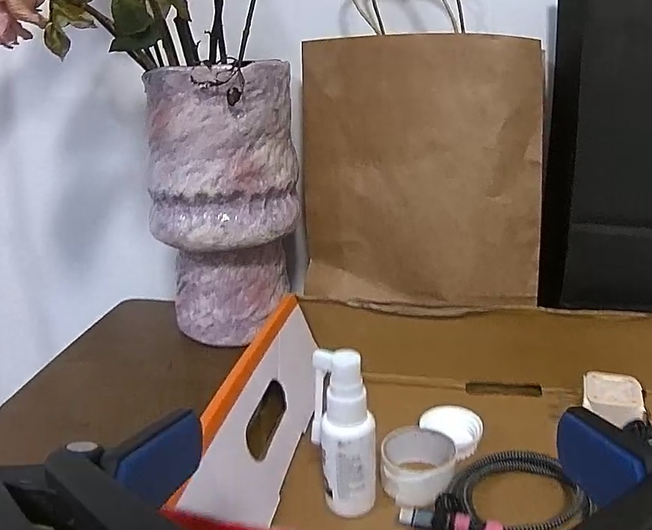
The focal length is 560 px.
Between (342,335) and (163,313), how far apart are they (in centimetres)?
23.1

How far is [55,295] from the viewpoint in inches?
26.14

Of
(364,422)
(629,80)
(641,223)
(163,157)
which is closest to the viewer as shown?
(364,422)

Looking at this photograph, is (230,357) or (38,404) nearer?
(38,404)

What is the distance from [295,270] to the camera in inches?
21.55

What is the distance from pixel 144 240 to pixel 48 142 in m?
0.17

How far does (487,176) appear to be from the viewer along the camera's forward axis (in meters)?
0.44

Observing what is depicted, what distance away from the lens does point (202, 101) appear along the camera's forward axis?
1.331 feet

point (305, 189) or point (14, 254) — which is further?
point (14, 254)

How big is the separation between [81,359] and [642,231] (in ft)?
1.61

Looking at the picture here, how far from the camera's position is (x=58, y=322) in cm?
67.8

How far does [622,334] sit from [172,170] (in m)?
0.37

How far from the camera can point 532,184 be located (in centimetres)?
43.4

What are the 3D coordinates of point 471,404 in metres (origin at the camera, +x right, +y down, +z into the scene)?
(0.107, 0.103, 0.393)

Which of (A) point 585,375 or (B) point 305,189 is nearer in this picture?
(A) point 585,375

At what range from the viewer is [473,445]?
33.0cm

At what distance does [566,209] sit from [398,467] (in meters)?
0.24

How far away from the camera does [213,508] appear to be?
0.24 m

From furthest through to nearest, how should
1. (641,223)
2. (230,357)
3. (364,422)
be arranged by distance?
(230,357), (641,223), (364,422)

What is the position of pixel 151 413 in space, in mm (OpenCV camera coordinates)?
(-133, 110, 397)

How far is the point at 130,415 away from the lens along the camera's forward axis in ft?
1.29

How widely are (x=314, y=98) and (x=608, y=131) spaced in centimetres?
24.9

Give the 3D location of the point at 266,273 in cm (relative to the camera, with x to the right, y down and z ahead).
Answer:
(-5.2, 0.7, 48.8)
